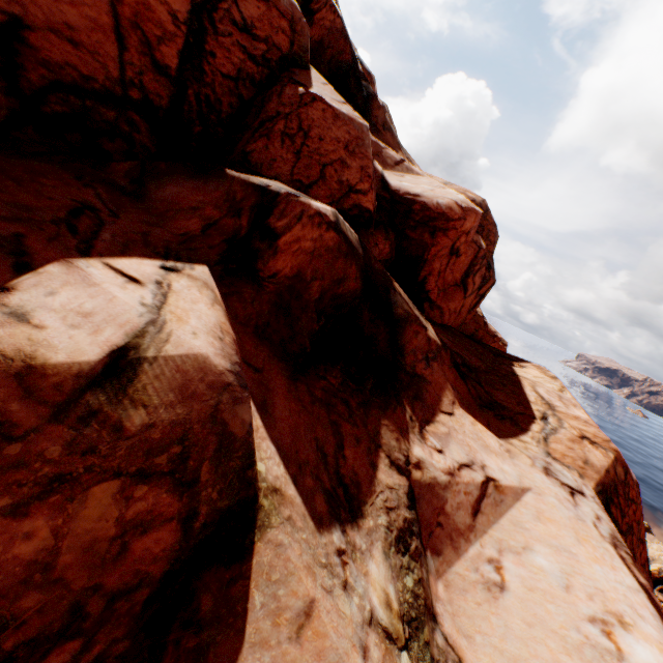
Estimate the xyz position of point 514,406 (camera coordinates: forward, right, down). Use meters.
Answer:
(12.39, 6.83, 2.81)

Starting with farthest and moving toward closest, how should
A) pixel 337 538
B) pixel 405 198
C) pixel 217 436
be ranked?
1. pixel 405 198
2. pixel 337 538
3. pixel 217 436

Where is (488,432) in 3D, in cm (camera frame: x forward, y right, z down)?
(1051, 497, 320)

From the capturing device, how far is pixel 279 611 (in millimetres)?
4121

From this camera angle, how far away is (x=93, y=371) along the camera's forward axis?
366cm

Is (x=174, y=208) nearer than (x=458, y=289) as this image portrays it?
Yes

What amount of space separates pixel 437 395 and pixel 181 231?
8505 mm

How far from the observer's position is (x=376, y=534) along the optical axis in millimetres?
6176

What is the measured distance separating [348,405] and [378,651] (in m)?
4.26

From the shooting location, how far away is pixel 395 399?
8.96m

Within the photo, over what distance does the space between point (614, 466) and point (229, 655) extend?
1323 cm

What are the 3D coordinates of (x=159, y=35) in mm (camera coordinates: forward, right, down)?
(9844, -5122, -8782)

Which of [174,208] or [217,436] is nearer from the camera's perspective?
[217,436]

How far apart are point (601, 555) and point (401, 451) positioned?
549 cm

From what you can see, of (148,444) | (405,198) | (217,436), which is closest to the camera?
(148,444)

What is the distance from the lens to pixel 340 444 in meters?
7.05

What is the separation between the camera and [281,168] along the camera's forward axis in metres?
11.0

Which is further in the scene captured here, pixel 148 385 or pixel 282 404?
pixel 282 404

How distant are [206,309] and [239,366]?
3.75 ft

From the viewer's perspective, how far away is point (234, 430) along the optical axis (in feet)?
15.0

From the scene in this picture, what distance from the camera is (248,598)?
4129mm

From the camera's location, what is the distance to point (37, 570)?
3.17 metres

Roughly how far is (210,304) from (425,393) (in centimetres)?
704
